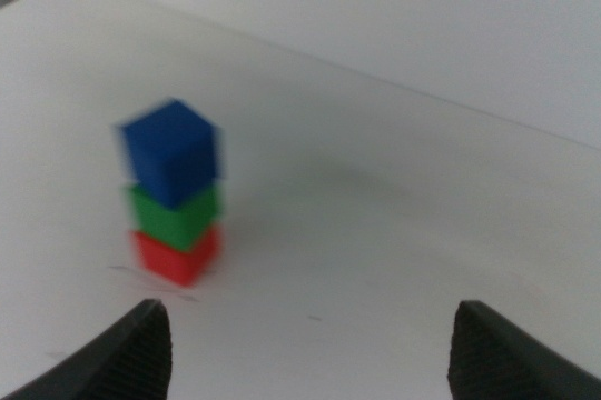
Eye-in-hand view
fingertip-to-green cube at 177,226 lateral offset: 9 centimeters left
gap fingertips the blue cube at 169,137: 25 centimeters
